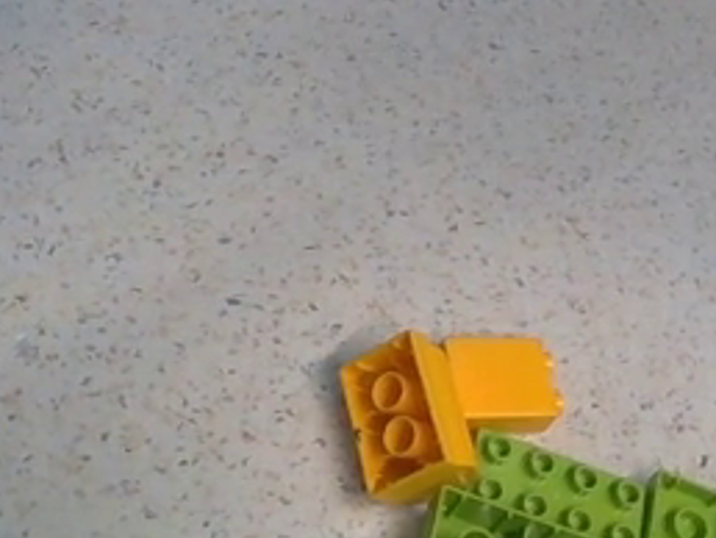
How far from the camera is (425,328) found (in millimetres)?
411

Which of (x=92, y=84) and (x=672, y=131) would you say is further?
(x=672, y=131)

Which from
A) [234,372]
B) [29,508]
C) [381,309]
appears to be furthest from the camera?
[381,309]

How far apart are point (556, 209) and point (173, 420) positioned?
0.610 feet

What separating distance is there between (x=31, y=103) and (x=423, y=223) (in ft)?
0.529

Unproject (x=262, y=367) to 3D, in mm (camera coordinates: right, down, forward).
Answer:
(-33, 34, 387)

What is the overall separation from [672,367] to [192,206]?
0.649 ft

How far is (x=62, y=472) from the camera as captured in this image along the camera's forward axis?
352mm

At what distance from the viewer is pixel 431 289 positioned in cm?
42.1

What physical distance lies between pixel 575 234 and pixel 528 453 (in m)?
0.112

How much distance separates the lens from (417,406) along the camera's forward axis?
36.4 cm

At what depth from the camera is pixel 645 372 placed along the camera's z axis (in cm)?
42.3

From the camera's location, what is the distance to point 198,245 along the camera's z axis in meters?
0.407

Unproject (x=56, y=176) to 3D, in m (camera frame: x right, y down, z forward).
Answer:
(-0.113, -0.035, 0.409)

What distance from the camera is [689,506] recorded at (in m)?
0.386

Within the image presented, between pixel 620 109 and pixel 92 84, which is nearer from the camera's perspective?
pixel 92 84

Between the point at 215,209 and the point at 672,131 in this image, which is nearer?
the point at 215,209

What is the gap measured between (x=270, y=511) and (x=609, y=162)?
0.729 feet

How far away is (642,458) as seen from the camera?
402 millimetres

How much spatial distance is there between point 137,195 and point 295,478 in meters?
0.124

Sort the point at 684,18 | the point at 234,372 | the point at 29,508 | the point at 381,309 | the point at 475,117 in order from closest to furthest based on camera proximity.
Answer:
the point at 29,508 → the point at 234,372 → the point at 381,309 → the point at 475,117 → the point at 684,18

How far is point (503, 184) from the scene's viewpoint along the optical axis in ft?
1.498

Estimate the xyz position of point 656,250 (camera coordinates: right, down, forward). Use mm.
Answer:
(127, -8, 457)
